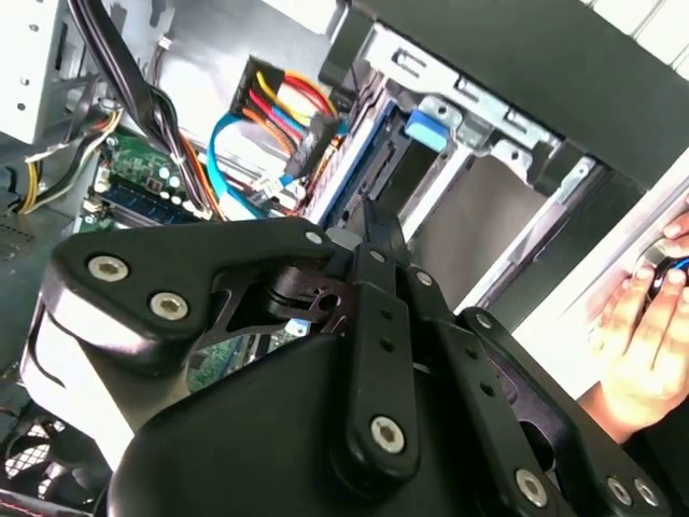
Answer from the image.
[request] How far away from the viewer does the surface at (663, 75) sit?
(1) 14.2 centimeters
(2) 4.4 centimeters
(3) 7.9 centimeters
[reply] 1
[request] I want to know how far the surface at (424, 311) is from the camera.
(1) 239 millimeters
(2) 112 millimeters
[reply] 2
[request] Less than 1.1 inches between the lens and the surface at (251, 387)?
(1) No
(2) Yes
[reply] 1
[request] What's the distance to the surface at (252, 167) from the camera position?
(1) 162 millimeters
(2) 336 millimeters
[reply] 2
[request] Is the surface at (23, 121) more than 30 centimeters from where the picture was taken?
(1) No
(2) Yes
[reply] 1
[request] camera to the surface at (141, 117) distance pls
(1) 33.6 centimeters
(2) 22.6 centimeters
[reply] 2
